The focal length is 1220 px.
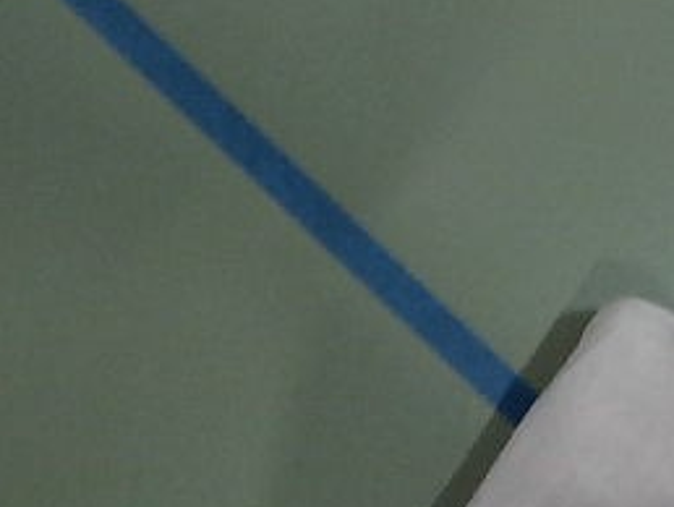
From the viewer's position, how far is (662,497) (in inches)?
11.81

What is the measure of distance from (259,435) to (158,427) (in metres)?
0.023

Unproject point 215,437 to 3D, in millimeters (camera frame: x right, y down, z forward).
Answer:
(-27, 42, 285)

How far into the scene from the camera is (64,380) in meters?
0.281

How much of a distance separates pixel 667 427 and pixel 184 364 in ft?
0.394

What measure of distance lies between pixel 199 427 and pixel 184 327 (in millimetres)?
23

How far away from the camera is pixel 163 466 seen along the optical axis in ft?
0.925

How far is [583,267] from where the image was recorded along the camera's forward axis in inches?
12.09

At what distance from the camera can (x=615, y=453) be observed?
0.983 feet

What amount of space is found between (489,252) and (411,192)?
2.5 cm

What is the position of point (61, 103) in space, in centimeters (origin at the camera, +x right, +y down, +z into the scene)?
(-6.5, -3.6, 29.2)

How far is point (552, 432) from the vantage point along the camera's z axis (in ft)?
0.977

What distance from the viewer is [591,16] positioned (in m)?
0.320

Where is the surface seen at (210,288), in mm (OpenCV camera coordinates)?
(-29, 8, 290)

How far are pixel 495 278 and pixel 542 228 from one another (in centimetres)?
1.8

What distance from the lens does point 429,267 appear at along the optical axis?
0.300m

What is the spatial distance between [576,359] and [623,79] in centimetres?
7.7

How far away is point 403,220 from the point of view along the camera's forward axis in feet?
0.987
